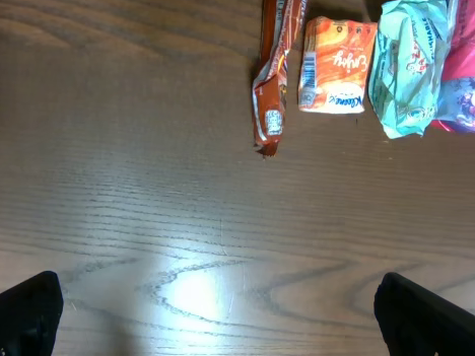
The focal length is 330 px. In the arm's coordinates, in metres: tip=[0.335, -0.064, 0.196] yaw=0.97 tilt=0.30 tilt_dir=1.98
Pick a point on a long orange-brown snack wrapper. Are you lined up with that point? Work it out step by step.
Long orange-brown snack wrapper: at (283, 9)
Going straight down, the gripper lands at: (179, 166)
Error right in the image ≈ 0.078 m
Error up in the image ≈ 0.125 m
Image right, in the arm's axes = (cos(yaw), sin(yaw)) = (cos(0.97), sin(0.97)) = (0.565, 0.825)
Image up, in the arm's axes = (-sin(yaw), cos(yaw)) = (-0.825, 0.565)
Move = error right · image right + error up · image up = 0.078 · (0.565, 0.825) + 0.125 · (-0.825, 0.565) = (-0.059, 0.135) m
Goal = tip + move = (0.335, -0.064) + (-0.059, 0.135) = (0.276, 0.071) m
Length of the move = √((-0.059)² + 0.135²) = 0.147 m
Lined up (within 0.02 m)? 0.147 ≥ 0.02, so no
